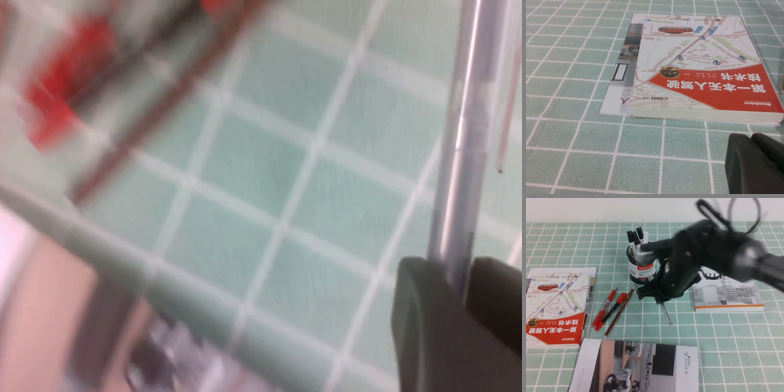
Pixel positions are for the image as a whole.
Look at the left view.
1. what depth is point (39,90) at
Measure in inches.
8.9 in
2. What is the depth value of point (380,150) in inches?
8.6 in
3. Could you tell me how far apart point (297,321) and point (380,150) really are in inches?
3.4 in
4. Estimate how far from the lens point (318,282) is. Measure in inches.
8.9 in
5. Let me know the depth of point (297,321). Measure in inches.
9.0 in
